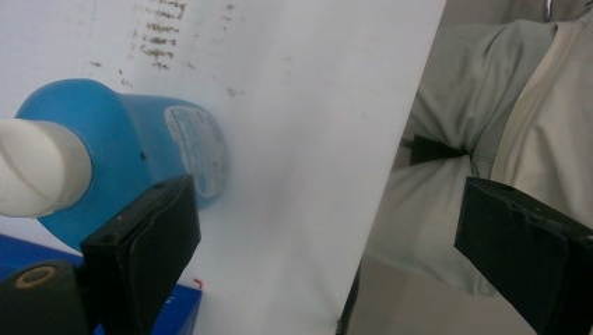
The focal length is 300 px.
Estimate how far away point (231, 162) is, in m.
0.284
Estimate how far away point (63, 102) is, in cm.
12.0
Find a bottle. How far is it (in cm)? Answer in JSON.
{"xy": [140, 140], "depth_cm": 13.3}
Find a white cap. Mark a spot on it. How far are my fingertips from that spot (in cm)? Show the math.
Where the fingertips would meet: at (322, 187), depth: about 11.4 cm
White cap: at (38, 168), depth: about 9.4 cm
Ahead = object depth - fingertip depth = 9.4 - 11.4 = -2.0 cm
Right of the fingertips: about -9.0 cm
Down from the fingertips: about -0.7 cm
Distance = sqrt(ahead^2 + right^2 + down^2) = sqrt((-2.0)^2 + (-9.0)^2 + (-0.7)^2) = 9.2 cm
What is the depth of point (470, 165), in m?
0.446
